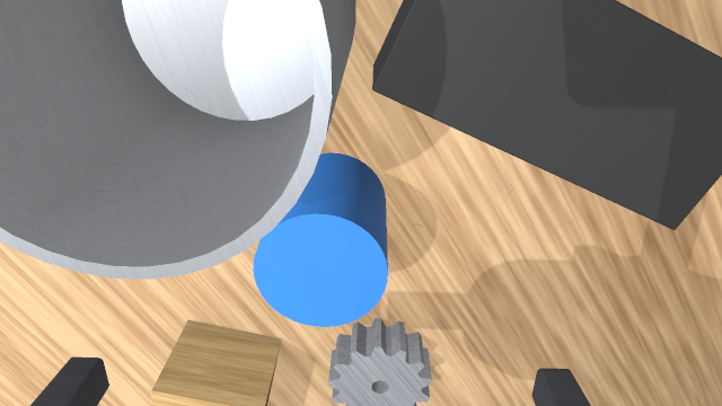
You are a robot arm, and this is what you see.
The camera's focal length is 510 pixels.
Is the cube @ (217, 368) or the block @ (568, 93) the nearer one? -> the block
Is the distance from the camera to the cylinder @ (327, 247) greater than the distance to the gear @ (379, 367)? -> no
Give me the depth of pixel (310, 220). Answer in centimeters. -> about 15.4 cm
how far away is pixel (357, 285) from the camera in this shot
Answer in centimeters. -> about 16.4 cm
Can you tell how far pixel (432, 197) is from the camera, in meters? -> about 0.207 m
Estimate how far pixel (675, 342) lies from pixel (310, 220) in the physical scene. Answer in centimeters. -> about 18.8 cm
